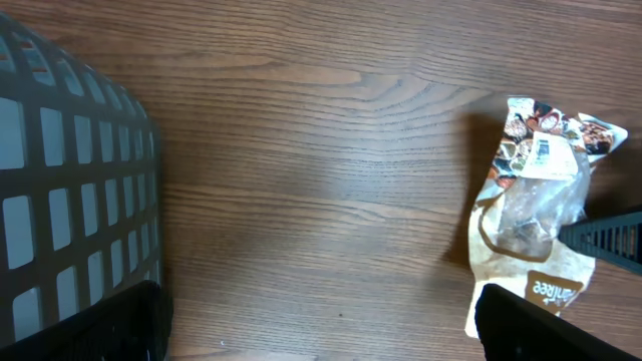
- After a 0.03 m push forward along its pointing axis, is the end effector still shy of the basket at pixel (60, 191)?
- Yep.
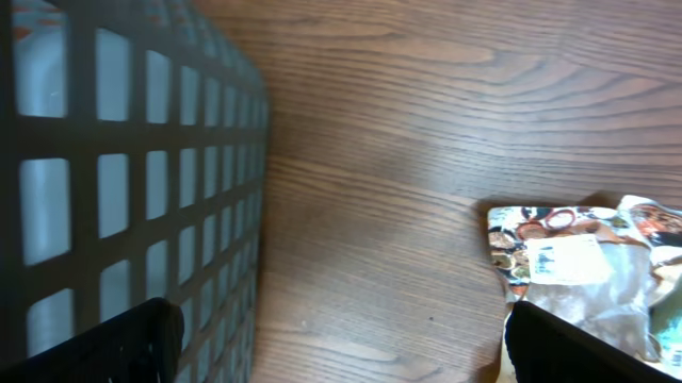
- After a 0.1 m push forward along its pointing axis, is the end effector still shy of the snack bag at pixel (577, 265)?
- Yep.
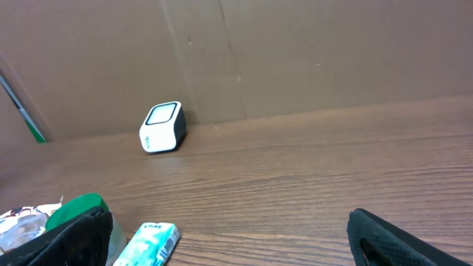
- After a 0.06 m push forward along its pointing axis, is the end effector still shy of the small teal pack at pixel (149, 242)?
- Yep.
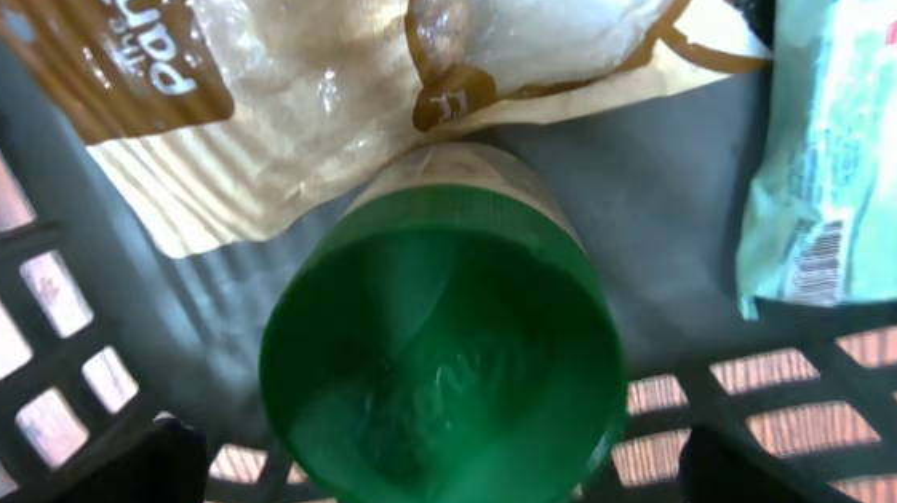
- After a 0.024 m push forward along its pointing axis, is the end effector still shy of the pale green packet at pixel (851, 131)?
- Yep.
